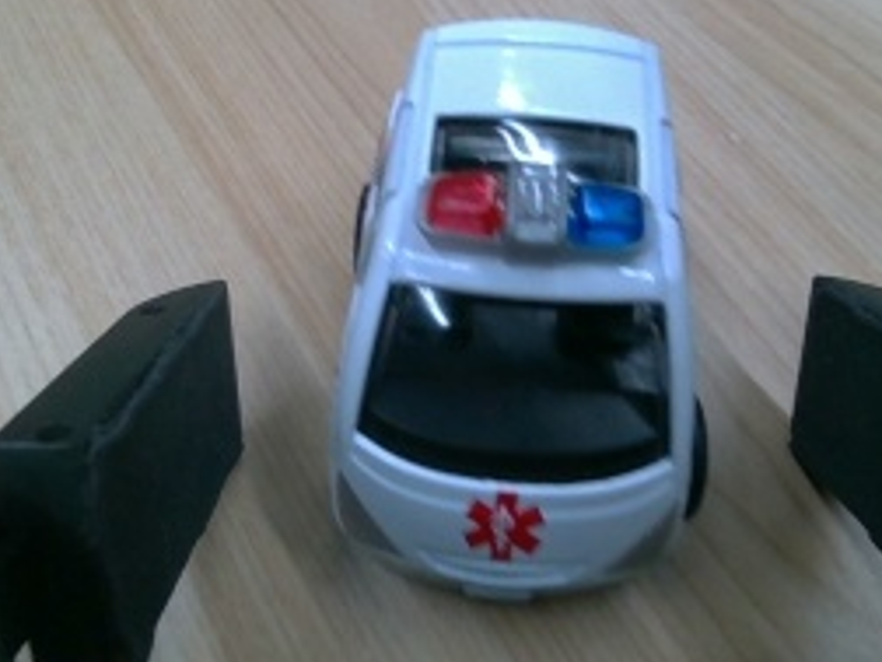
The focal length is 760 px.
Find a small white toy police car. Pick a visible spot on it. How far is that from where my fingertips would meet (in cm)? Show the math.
Where the fingertips would meet: pixel (513, 327), depth ≈ 11.2 cm
Small white toy police car: pixel (519, 436), depth ≈ 8.3 cm
Forward = object depth − fingertip depth = 8.3 − 11.2 = -2.9 cm
Right of the fingertips ≈ -0.2 cm
Down from the fingertips ≈ 1.0 cm
Distance = √(forward² + right² + down²) = √((-2.9)² + (-0.2)² + 1.0²) = 3.1 cm
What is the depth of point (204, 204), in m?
0.123
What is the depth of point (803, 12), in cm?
14.4
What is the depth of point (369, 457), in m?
0.085
